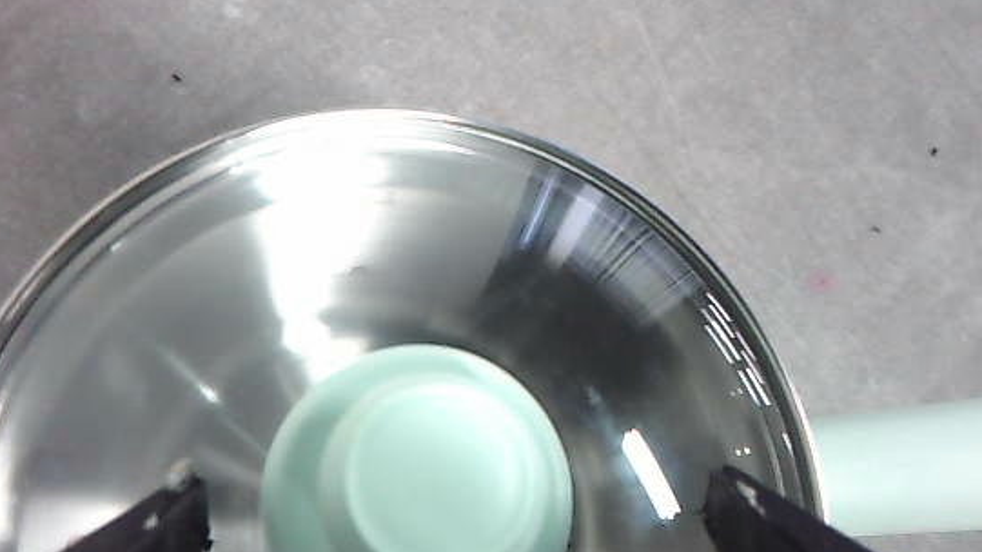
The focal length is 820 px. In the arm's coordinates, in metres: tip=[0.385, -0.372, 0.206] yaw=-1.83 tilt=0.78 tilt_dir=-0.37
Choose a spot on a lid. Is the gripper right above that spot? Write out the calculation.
Lid: pixel (189, 325)
Where the gripper would land: (466, 496)
Error right in the picture ≈ -0.050 m
Error up in the picture ≈ 0.036 m
Picture right, in the arm's axes = (cos(yaw), sin(yaw)) = (cos(-1.83), sin(-1.83)) = (-0.256, -0.967)
Picture up, in the arm's axes = (-sin(yaw), cos(yaw)) = (0.967, -0.256)
Move = error right × picture right + error up × picture up = -0.050 × (-0.256, -0.967) + 0.036 × (0.967, -0.256) = (0.048, 0.039) m
Target = tip + move = (0.385, -0.372) + (0.048, 0.039) = (0.433, -0.333) m
Length of the move = √(0.048² + 0.039²) = 0.062 m
Lined up (within 0.02 m)? 0.062 ≥ 0.02, so no
